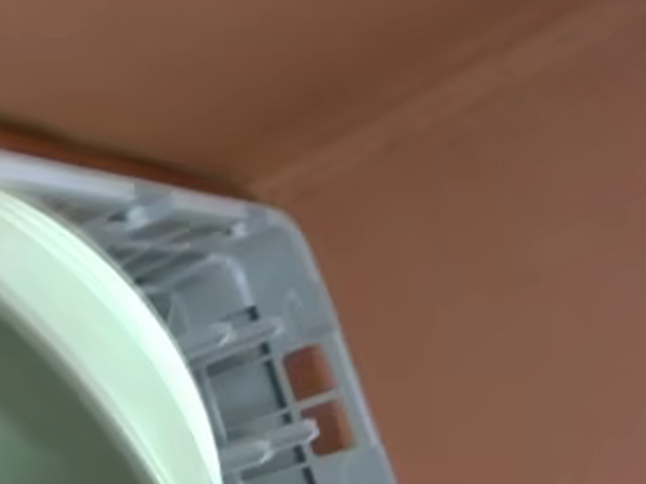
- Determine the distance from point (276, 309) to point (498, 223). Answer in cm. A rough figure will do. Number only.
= 22
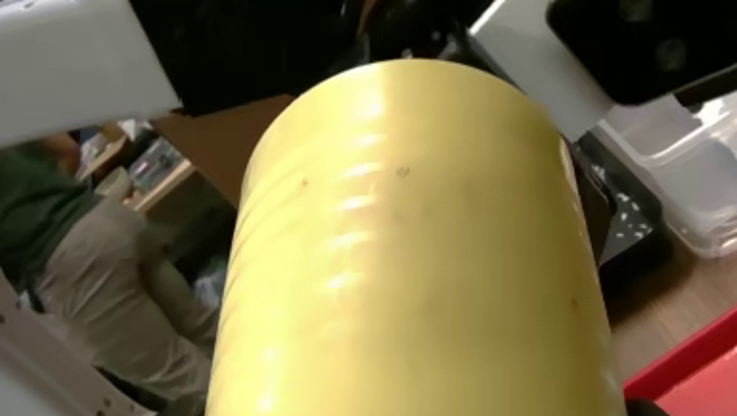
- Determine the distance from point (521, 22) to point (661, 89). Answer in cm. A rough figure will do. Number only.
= 4
